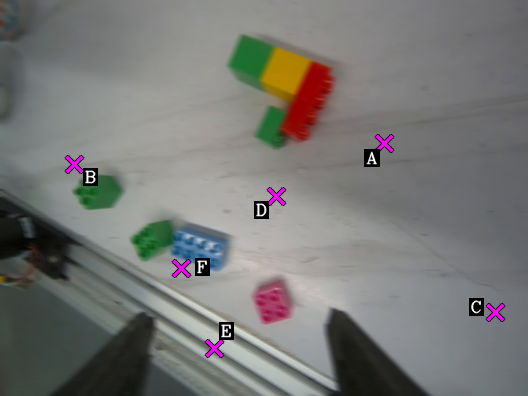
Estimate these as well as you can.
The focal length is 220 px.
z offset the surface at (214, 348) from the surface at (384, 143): 4.0 cm
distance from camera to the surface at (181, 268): 27.7 cm
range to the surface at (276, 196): 25.1 cm
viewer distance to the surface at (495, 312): 21.7 cm
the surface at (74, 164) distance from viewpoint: 31.1 cm
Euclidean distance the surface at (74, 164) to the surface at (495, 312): 52.1 cm
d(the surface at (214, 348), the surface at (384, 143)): 29.0 cm
